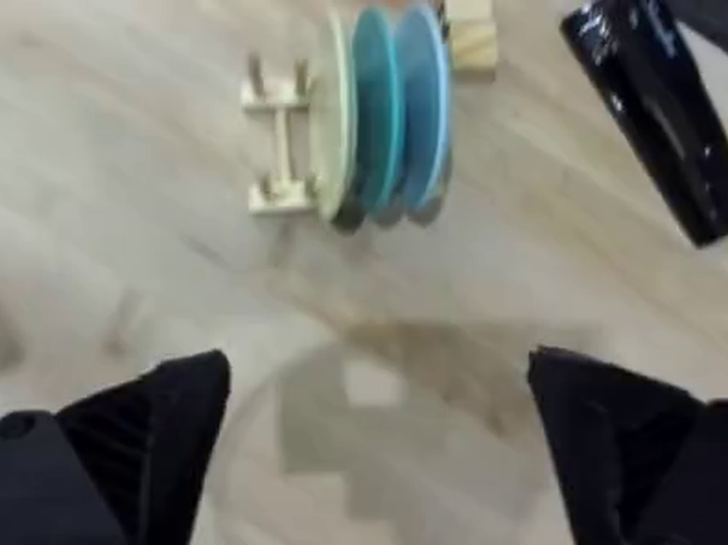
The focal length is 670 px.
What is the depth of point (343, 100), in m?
0.338
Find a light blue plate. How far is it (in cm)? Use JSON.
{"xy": [422, 46], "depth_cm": 34.1}
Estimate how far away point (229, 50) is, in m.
0.446
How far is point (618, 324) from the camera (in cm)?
45.8
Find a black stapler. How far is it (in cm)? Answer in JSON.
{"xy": [622, 35], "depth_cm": 42.2}
